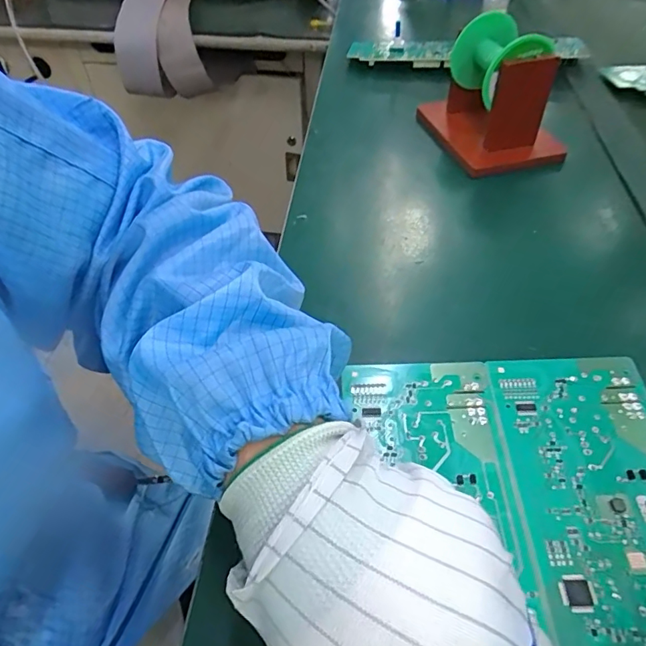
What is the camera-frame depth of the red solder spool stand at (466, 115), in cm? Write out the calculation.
Edge pixels: (416, 115), (550, 92)
Physical size across the view ≈ 13.3 cm
Apparent size = √((550 − 416)² + (115 − 92)²) = 136 px
Focal length ≈ 490 px
Distance = focal length × physical size / apparent size = 490 × 13.3 / 136 = 47.9 cm
